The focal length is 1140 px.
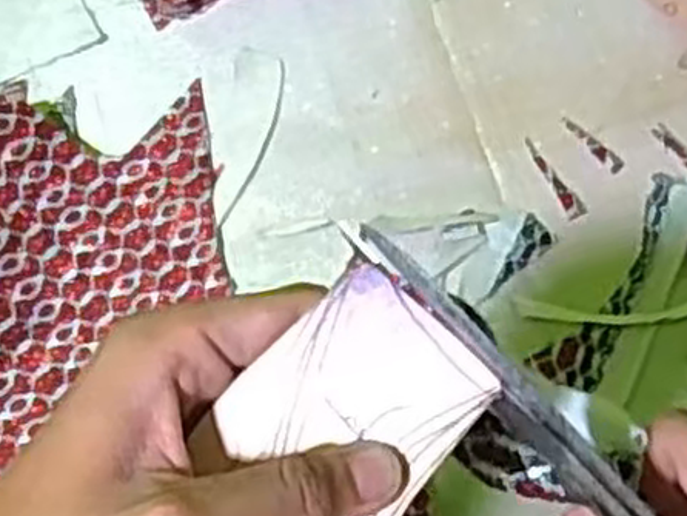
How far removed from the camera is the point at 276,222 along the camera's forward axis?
688 millimetres

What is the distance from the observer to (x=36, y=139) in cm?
67.4

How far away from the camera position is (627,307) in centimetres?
67.3

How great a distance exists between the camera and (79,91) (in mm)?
702

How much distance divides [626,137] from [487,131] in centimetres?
8.2

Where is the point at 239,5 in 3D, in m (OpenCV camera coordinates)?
(-0.066, -0.160, 0.721)

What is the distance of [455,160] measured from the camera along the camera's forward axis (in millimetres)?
695

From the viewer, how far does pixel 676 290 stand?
0.67 metres

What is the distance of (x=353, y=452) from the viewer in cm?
27.8

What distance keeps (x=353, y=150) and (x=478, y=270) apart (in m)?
0.11

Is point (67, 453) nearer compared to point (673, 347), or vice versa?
point (67, 453)

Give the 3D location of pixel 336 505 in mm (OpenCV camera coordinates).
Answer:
(-2, 59, 269)

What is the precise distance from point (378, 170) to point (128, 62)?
0.560 ft

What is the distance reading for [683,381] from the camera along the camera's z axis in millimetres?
665

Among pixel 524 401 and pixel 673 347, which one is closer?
pixel 524 401

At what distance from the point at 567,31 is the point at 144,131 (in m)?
0.27

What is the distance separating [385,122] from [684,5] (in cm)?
19.3

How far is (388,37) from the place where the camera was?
2.332 feet

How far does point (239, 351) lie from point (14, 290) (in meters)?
0.41

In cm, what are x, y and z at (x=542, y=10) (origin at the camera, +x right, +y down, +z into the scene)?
(12.4, -15.4, 71.9)

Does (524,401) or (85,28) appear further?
(85,28)
